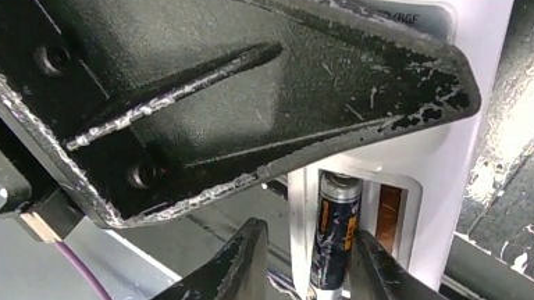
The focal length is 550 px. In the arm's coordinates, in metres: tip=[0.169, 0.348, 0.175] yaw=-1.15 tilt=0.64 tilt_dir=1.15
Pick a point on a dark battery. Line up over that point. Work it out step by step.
Dark battery: at (338, 192)
Going straight down, the gripper lands at: (304, 244)
Error right in the picture ~ 0.013 m
Error up in the picture ~ 0.021 m
Picture right, in the arm's axes = (cos(yaw), sin(yaw)) = (cos(-1.15), sin(-1.15)) = (0.408, -0.913)
Picture up, in the arm's axes = (-sin(yaw), cos(yaw)) = (0.913, 0.408)
Move = error right * picture right + error up * picture up = 0.013 * (0.408, -0.913) + 0.021 * (0.913, 0.408) = (0.024, -0.003) m
Goal = tip + move = (0.169, 0.348) + (0.024, -0.003) = (0.193, 0.345) m
Distance to move = sqrt(0.024**2 + (-0.003)**2) = 0.024 m
Lined up already (within 0.02 m)? 0.024 >= 0.02, so no
